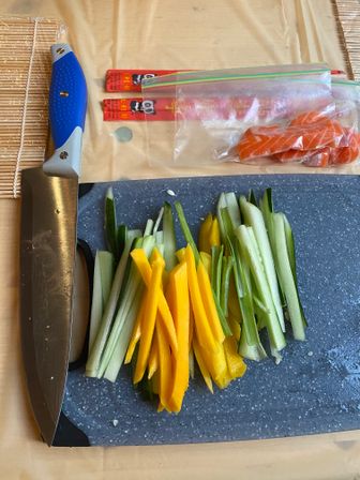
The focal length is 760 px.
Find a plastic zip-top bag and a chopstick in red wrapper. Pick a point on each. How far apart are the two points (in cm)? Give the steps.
Plastic zip-top bag: pixel (230, 109), depth ≈ 71.9 cm
Chopstick in red wrapper: pixel (131, 78), depth ≈ 73.0 cm
Gap across the image ≈ 10.1 cm
Depth gap = 73.0 - 71.9 = 1.1 cm
Distance = sqrt(gap across the image^2 + depth gap^2) = sqrt(10.1^2 + 1.1^2) = 10.2 cm
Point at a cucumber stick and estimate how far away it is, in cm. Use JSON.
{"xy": [109, 310], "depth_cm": 60.6}
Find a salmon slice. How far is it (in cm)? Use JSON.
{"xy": [291, 136], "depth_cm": 68.5}
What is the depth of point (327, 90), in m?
0.72
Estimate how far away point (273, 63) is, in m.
0.76
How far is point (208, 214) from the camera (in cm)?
66.3
